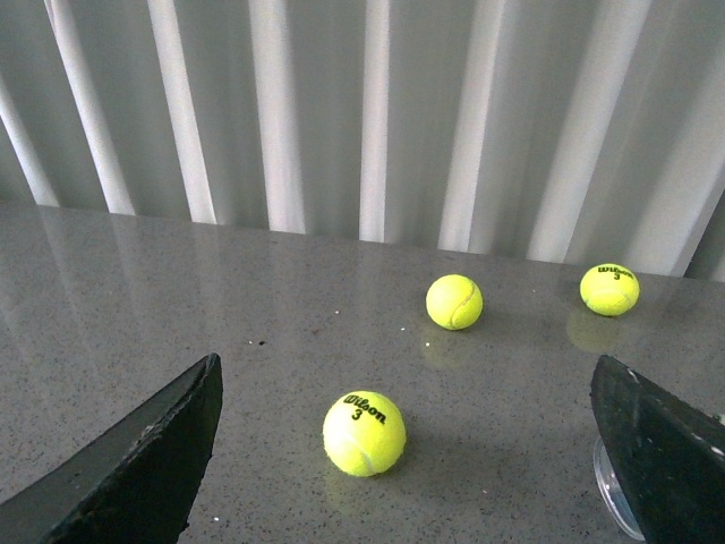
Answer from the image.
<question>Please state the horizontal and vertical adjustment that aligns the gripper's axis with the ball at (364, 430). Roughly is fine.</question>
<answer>0.01 meters to the left; 0.21 meters down.</answer>
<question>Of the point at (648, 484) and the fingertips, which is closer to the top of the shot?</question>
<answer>The fingertips.</answer>
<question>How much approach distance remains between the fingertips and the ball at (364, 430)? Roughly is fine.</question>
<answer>0.17 meters.</answer>
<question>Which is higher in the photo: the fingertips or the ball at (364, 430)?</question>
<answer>The fingertips.</answer>
